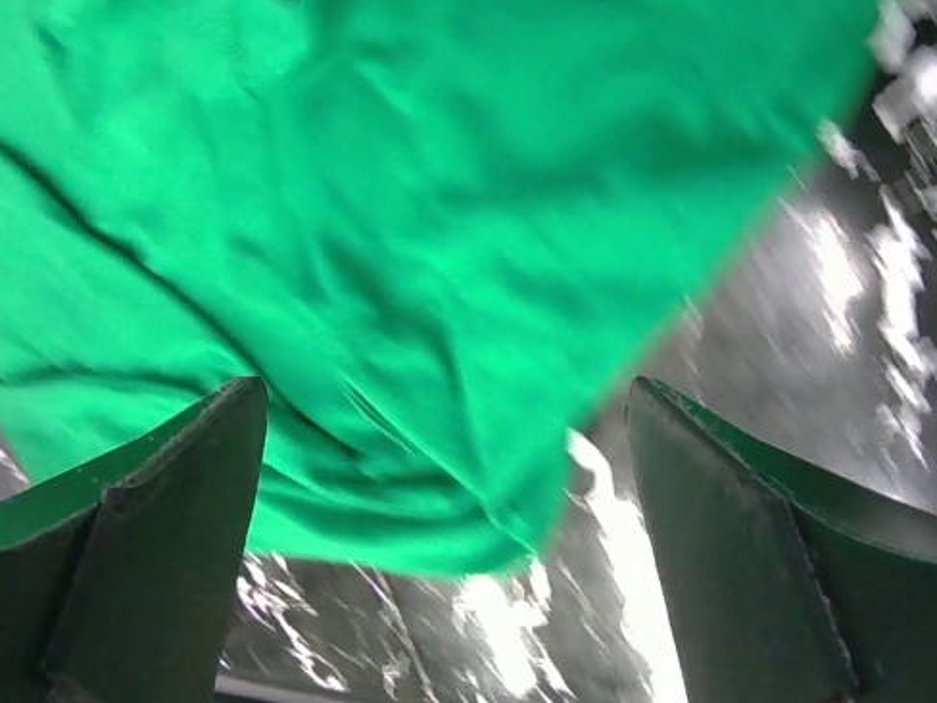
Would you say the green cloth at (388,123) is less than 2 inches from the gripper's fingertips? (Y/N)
N.

